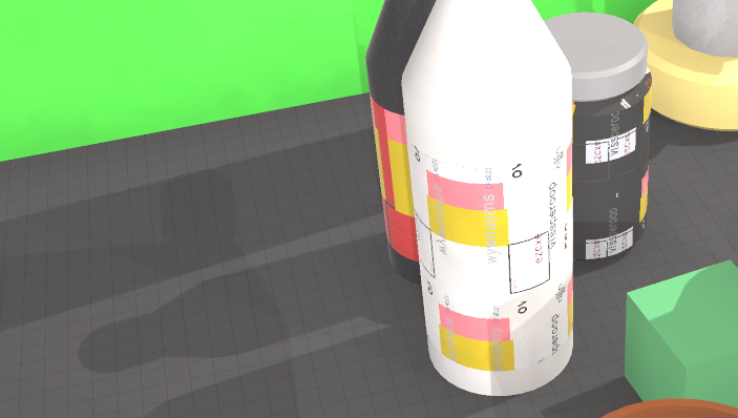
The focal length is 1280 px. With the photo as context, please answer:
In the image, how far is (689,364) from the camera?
48.7 centimetres

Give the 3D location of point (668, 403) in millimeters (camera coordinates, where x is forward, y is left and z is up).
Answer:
(387, -91, -59)

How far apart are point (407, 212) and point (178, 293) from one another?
12.3cm

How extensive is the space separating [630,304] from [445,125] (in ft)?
0.385

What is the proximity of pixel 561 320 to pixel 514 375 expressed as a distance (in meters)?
0.030

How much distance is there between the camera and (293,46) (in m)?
0.723

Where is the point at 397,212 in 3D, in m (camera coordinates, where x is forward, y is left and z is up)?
(0.591, -0.013, -0.002)

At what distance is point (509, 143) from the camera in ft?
1.540

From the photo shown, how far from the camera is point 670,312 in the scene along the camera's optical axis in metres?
0.511

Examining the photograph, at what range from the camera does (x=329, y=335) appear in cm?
59.1

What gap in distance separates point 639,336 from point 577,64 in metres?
0.120

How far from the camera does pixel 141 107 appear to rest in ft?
2.390

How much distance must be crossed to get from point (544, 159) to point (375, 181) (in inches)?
8.27

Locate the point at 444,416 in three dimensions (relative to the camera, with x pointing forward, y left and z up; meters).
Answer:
(0.544, -0.032, -0.088)

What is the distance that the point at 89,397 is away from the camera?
57.5cm

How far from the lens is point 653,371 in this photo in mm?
518

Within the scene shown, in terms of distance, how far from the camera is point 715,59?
0.677m
